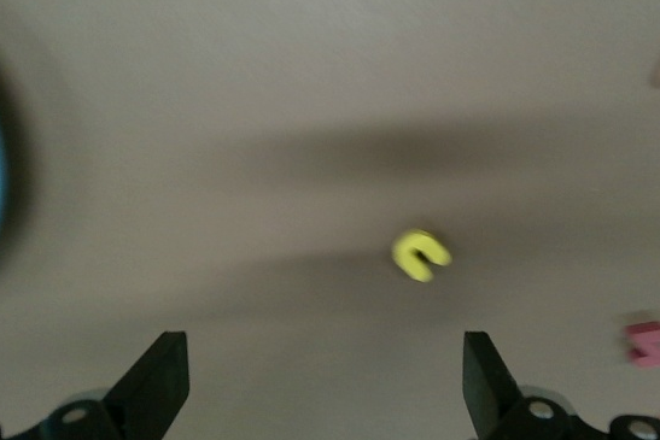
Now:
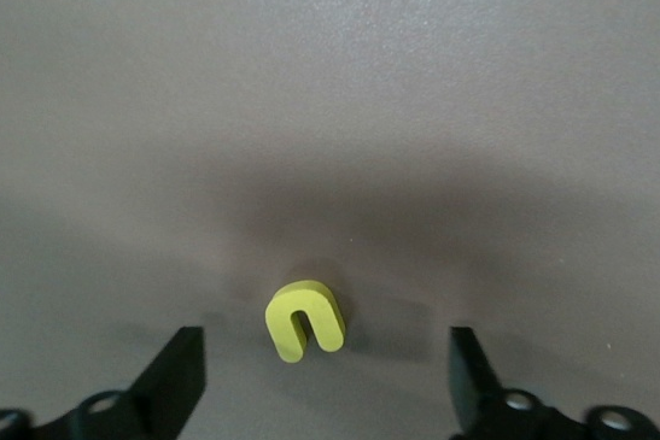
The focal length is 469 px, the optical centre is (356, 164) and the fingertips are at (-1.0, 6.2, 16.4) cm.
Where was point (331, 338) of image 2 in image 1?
[442, 258]
